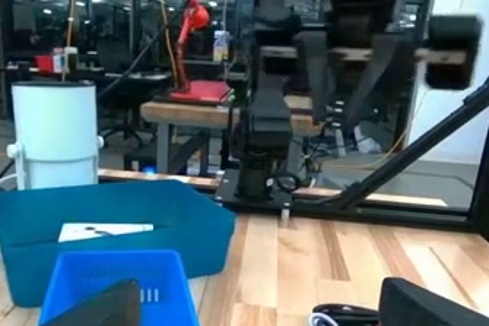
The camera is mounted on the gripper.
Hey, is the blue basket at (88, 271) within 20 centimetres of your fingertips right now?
no
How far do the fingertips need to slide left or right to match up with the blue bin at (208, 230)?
2.7 centimetres to the left
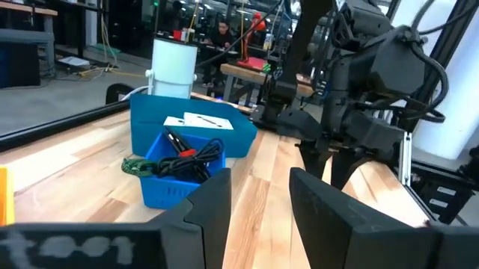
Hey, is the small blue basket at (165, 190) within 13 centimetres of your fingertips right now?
no
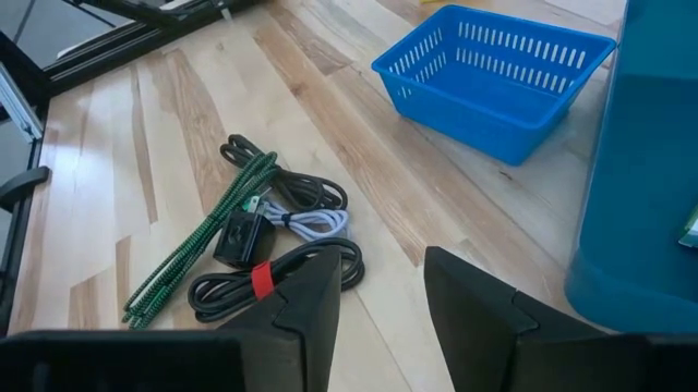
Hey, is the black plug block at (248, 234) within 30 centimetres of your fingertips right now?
yes
